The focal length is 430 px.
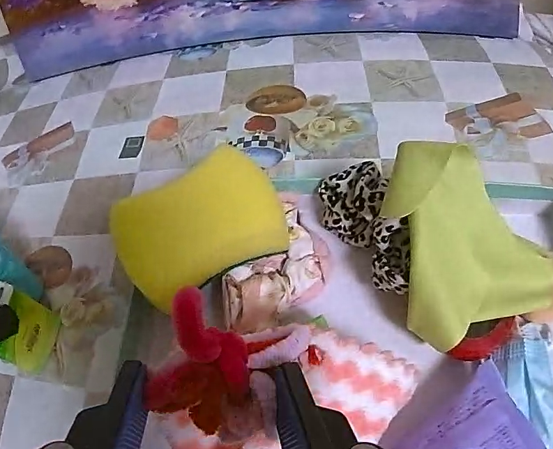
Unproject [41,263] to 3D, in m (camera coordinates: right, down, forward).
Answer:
(-0.192, 0.030, 0.312)

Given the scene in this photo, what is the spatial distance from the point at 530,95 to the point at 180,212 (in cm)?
33.5

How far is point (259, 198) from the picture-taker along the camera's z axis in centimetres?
24.1

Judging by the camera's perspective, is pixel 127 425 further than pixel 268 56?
No

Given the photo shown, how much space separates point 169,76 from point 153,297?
27.5 cm

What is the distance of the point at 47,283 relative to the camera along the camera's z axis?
0.990 ft

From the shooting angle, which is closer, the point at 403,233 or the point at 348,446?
the point at 348,446

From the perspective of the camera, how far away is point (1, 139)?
41.7cm

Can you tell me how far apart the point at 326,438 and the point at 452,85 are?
1.167 ft

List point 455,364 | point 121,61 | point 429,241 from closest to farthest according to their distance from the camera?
point 429,241 < point 455,364 < point 121,61

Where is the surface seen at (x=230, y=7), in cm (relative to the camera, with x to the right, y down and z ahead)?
(-4.0, -22.9, 40.7)

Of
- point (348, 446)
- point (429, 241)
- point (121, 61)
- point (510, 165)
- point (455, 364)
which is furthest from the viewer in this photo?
point (121, 61)

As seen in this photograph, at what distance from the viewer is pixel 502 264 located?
225mm

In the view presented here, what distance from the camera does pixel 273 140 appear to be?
1.132 feet

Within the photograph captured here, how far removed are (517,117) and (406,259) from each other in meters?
0.212

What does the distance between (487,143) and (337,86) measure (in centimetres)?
14.0

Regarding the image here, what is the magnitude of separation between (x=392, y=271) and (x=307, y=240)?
0.061 metres

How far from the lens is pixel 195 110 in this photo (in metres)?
0.379

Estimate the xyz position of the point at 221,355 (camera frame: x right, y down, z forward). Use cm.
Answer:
(-1.5, 3.7, 11.7)

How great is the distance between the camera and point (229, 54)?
0.421m

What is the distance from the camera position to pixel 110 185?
346mm

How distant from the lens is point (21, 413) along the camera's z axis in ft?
0.797

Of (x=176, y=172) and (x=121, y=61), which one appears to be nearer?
(x=176, y=172)
